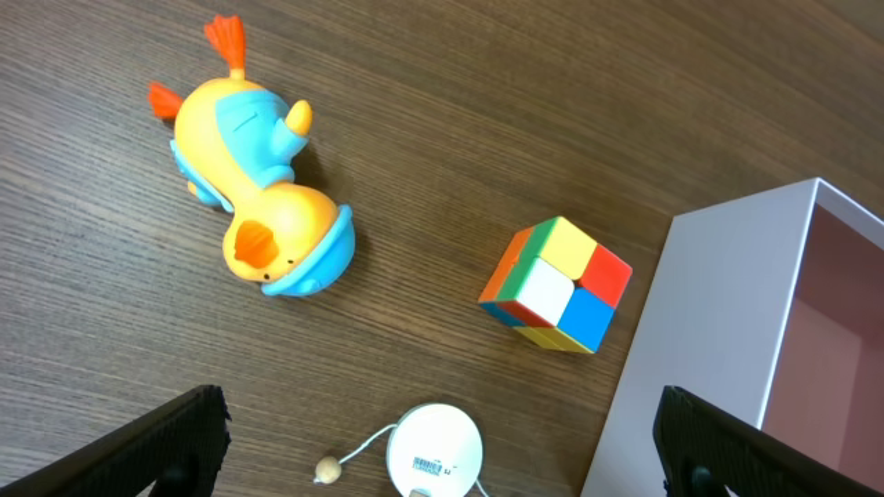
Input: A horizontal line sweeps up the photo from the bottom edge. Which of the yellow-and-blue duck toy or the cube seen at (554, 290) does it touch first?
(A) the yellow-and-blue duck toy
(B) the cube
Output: (B)
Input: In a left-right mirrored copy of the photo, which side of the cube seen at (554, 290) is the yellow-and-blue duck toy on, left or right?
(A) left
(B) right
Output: (B)
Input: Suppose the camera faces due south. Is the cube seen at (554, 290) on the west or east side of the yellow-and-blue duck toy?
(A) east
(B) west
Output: (B)
